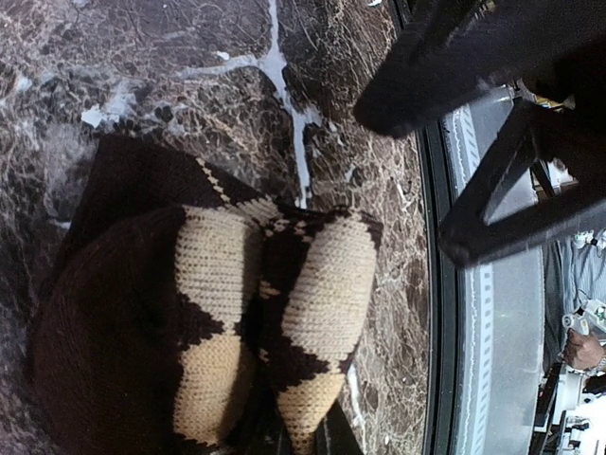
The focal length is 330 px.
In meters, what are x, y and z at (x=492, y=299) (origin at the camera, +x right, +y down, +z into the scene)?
(0.179, 0.063, 0.253)

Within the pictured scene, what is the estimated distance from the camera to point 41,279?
6.3cm

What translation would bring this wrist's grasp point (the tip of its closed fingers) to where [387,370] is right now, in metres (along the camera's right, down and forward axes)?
(0.043, 0.017, 0.054)

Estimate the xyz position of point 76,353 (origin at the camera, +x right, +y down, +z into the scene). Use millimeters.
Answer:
(-52, 29, 61)

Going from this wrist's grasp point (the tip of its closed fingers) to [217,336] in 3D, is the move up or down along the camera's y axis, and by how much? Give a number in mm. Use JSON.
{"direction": "up", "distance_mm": 26}

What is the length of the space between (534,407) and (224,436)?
66.2 cm

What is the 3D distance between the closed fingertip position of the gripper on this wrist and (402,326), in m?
0.085

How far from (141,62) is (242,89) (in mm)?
39

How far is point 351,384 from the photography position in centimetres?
12.7

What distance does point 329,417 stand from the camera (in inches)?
2.70

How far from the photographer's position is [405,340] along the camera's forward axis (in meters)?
0.157

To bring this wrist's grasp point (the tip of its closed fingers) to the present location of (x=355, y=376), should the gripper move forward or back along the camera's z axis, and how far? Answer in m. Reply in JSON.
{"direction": "forward", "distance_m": 0.039}

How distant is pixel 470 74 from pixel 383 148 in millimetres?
122

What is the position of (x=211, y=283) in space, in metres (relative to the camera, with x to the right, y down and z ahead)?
(-0.020, 0.013, 0.077)

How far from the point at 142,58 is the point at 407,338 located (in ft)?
0.564

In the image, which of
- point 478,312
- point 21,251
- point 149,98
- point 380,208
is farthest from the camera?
point 478,312

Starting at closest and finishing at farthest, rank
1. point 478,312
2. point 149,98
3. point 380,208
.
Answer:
point 149,98
point 380,208
point 478,312

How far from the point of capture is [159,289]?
2.85 inches

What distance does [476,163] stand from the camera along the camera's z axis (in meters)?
0.264

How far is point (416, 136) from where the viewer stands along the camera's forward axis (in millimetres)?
196

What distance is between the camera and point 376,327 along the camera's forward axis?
0.142 m

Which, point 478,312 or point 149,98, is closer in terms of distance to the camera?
point 149,98

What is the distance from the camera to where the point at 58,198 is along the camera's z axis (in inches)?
2.69

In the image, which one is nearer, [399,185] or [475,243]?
[475,243]

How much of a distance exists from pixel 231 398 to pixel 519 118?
0.127 m

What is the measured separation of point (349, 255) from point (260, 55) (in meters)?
0.090

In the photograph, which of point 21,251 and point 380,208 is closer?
point 21,251
